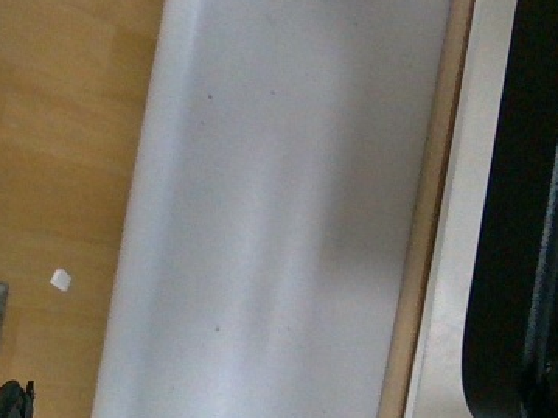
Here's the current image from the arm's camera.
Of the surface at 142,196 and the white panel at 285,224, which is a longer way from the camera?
the white panel at 285,224
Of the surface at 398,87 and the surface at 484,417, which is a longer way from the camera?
the surface at 398,87
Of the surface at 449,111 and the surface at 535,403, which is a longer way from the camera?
the surface at 449,111
